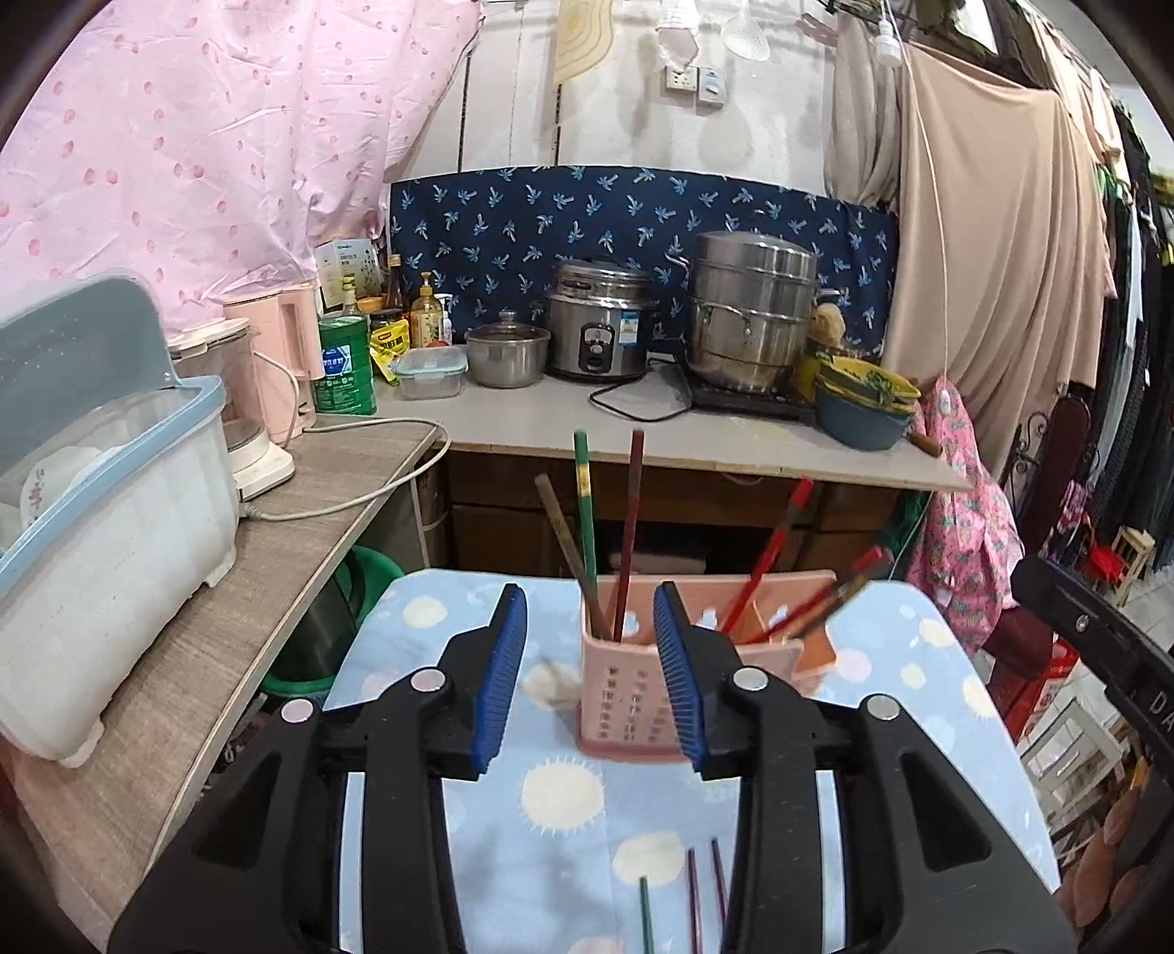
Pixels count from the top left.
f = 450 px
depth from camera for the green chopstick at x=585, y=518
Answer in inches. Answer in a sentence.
From the viewpoint of this photo, the green chopstick at x=585, y=518 is 10.6 inches away.
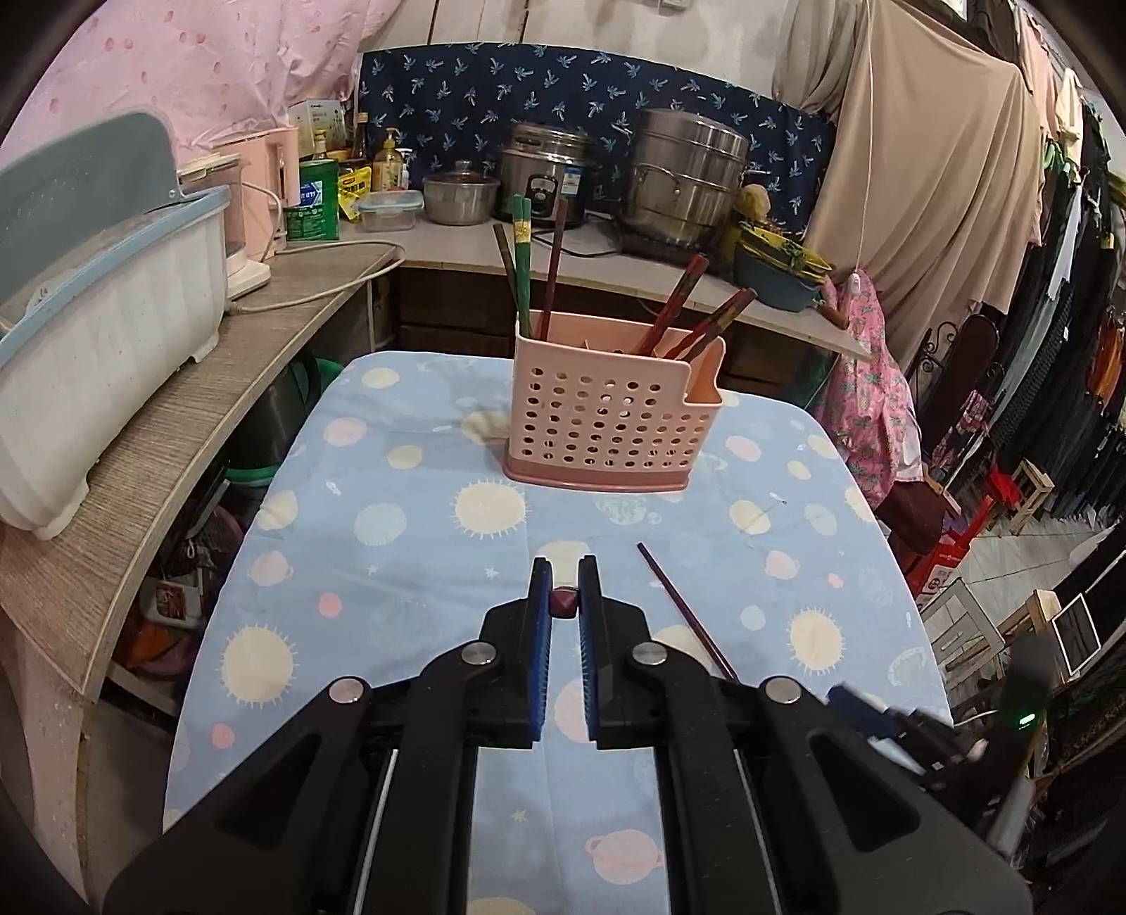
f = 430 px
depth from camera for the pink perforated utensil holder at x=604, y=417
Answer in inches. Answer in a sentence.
From the viewpoint of this photo, the pink perforated utensil holder at x=604, y=417 is 14.0 inches away.
